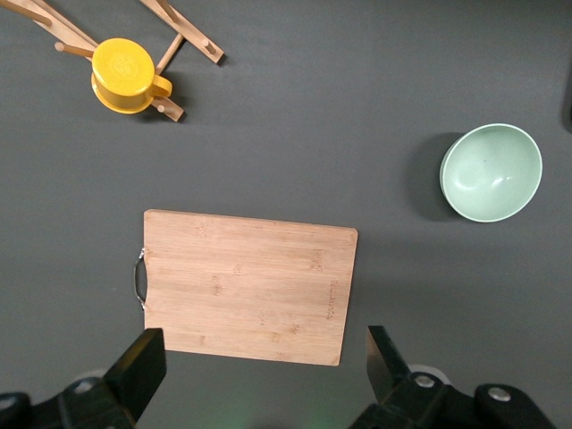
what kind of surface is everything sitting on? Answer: It's a plain, dark grey flat surface.
Are the camera and the wooden cutting board at pixel (246, 285) separated by more than 39 cm? (yes/no) Answer: yes
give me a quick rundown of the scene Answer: A light wooden cutting board with a metal handle lies near the middle, with a mint-green bowl to its upper right. At the upper left, a yellow mug hangs on a wooden rack with pegs. Two black gripper parts show at the bottom edge.
Estimate, in the real 3D scene, the distance from the wooden cutting board at pixel (246, 285) to the mint-green bowl at pixel (492, 172). In cm, please. Answer: 41.4 cm
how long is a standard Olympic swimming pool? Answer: 50 metres
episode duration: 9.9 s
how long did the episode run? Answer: 9.9 s
The spot at (164, 36) — depth in cm? Answer: 49.1 cm
In this picture, how far from the camera is the spot at (549, 211) in cm? Answer: 53.6 cm
